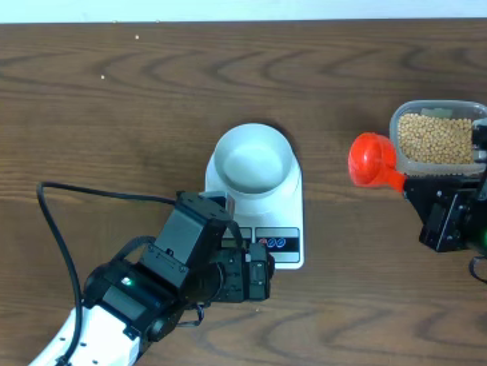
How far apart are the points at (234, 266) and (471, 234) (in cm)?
25.0
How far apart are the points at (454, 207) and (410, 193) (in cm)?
10.0
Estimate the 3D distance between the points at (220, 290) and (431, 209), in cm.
24.9
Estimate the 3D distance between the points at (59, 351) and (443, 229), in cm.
37.3
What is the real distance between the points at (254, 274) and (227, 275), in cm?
3.1
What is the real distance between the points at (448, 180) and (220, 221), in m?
0.23
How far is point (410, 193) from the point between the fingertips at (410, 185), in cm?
1.2
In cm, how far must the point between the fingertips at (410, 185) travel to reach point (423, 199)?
2.7
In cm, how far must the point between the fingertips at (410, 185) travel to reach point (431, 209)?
4.0
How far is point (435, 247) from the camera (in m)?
0.59
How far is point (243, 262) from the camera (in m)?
0.68
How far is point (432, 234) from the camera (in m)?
0.60
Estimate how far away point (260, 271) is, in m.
0.69
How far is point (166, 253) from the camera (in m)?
0.58
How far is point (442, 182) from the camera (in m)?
0.62
